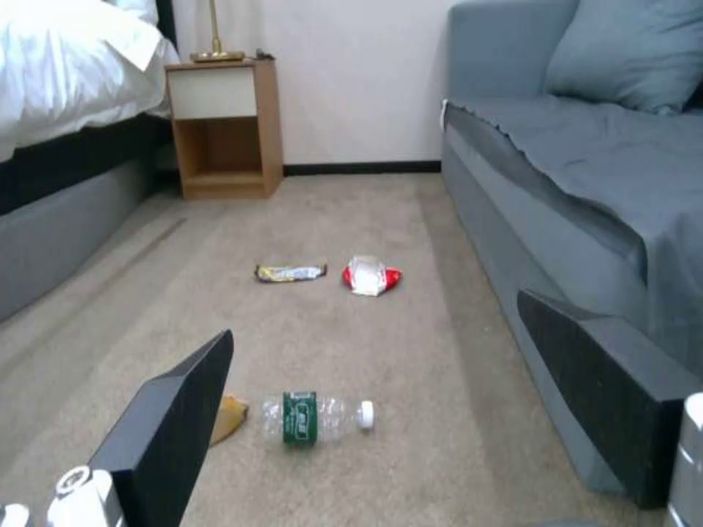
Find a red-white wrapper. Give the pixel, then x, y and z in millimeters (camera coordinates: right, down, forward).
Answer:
[370, 275], at (52, 33, 939)

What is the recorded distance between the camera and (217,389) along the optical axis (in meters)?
0.113

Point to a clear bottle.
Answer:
(315, 416)

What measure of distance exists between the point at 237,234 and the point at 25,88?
61.7 cm

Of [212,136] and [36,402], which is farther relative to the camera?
[212,136]

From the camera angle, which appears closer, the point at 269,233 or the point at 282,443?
the point at 282,443

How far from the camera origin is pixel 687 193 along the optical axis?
0.413m

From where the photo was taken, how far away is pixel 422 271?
1.014 meters

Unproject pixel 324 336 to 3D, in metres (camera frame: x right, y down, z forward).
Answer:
(-0.057, 0.128, 0.794)

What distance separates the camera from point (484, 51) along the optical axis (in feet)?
4.852

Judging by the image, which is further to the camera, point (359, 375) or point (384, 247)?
point (384, 247)

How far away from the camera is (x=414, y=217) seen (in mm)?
1341

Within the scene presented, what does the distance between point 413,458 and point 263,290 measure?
552 millimetres

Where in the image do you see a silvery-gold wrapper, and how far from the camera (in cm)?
[290, 273], 101.8 cm

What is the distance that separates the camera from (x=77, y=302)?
94.7 centimetres

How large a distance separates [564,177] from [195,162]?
5.189ft

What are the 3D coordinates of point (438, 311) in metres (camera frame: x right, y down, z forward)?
(0.207, 0.094, 0.854)

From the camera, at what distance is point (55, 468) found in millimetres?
551

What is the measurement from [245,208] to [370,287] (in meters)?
0.788

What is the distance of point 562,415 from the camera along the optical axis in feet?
1.779
